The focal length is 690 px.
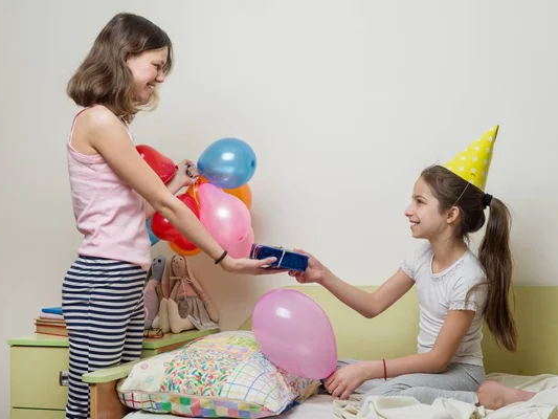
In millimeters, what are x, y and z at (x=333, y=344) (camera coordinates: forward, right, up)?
(1695, 134, -330)

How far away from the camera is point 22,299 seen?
2.68 meters

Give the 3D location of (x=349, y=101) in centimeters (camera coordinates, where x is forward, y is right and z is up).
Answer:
(231, 23, 36)

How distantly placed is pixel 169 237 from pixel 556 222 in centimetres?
117

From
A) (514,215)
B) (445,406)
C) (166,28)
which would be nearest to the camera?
(445,406)

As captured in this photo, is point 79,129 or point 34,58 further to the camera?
point 34,58

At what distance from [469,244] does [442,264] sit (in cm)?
25

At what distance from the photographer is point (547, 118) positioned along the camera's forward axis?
2123mm

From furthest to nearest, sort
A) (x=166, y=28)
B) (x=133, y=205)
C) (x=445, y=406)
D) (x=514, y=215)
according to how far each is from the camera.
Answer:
1. (x=166, y=28)
2. (x=514, y=215)
3. (x=133, y=205)
4. (x=445, y=406)

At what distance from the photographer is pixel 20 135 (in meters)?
2.70

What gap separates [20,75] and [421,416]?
2068mm

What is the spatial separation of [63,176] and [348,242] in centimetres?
113

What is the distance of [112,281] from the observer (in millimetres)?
1643

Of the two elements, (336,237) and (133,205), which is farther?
(336,237)

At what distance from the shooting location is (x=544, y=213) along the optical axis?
2.12m

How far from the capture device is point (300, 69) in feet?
7.77

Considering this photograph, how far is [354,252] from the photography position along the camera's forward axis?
229cm

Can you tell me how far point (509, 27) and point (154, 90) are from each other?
3.71 feet

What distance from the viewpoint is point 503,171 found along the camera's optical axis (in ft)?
7.06

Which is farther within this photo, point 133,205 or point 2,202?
point 2,202

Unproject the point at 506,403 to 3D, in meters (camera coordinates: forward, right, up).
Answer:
(1.61, 0.53, -0.45)

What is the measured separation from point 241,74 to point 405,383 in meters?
1.26

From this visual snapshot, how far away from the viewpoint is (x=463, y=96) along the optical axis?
2.19m
